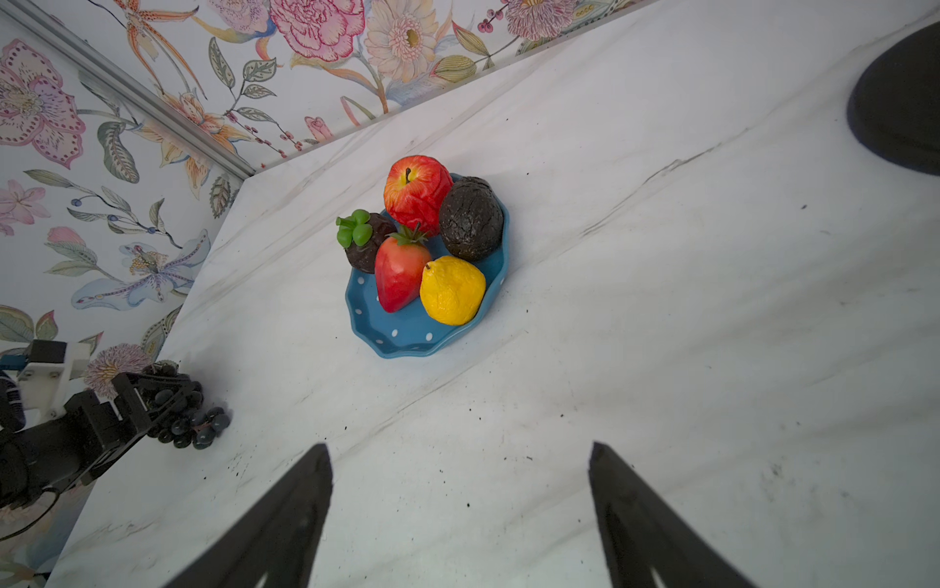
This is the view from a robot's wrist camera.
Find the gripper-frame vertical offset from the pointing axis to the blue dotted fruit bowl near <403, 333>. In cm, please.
down by 10.3 centimeters
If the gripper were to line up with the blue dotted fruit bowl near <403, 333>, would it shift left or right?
left
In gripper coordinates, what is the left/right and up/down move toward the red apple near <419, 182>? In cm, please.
left by 4.0 centimeters / up by 2.7 centimeters
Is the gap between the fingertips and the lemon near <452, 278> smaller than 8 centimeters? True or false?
false
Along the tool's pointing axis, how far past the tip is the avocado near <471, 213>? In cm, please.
20.8 centimeters
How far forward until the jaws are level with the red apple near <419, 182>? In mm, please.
254 millimeters
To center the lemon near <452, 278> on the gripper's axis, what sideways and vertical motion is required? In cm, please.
left by 0.8 centimeters / down by 3.0 centimeters
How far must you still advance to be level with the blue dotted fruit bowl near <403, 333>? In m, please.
0.210 meters
